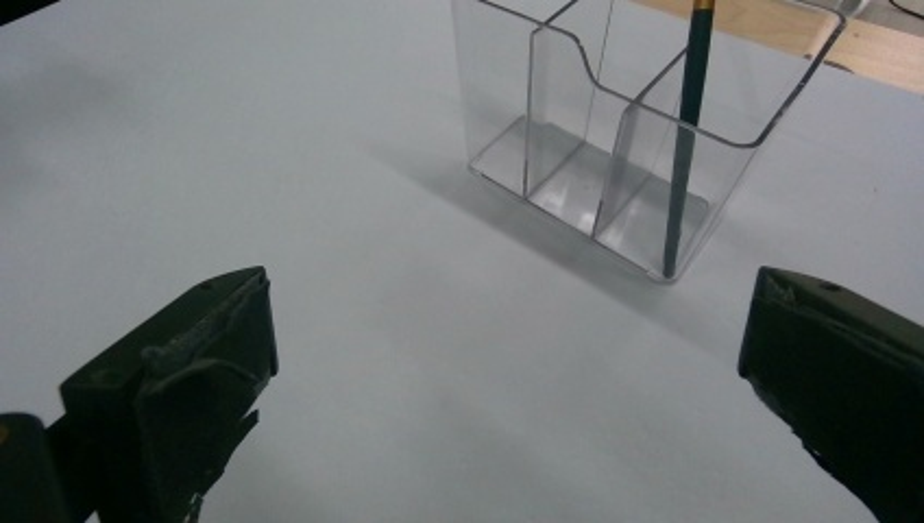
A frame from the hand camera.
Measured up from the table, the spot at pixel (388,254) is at 0.0 inches.
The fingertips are 3.9 inches off the table.
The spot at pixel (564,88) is 3.2 inches above the table.
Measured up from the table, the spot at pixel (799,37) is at 3.6 inches.
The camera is 7.8 inches above the table.
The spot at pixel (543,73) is 3.3 inches above the table.
